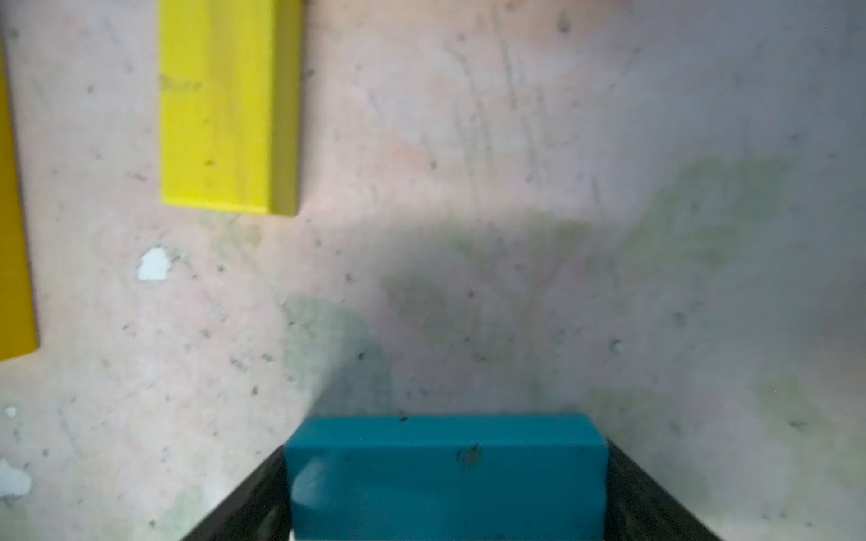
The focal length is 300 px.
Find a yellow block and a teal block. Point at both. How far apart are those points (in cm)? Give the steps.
Yellow block: at (230, 43), depth ≈ 7.6 cm
Teal block: at (473, 476), depth ≈ 7.8 cm
Offset in the image plane ≈ 11.9 cm
Depth offset = 7.8 - 7.6 = 0.2 cm
Total distance = sqrt(offset in the image plane^2 + depth offset^2) = sqrt(11.9^2 + 0.2^2) = 11.9 cm
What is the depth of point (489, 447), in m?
0.078
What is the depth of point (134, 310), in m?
0.100
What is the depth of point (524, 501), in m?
0.079
